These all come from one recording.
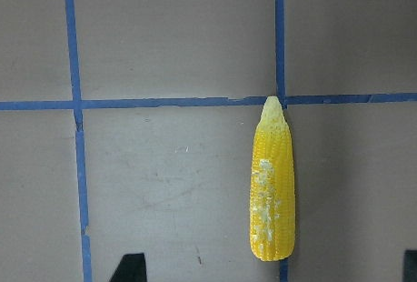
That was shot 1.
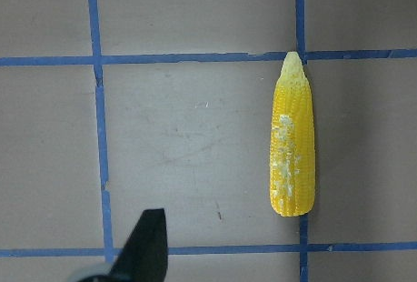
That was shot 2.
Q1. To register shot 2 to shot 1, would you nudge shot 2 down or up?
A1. Down

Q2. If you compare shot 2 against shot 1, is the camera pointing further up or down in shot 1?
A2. Up

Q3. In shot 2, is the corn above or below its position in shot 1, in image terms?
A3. Above

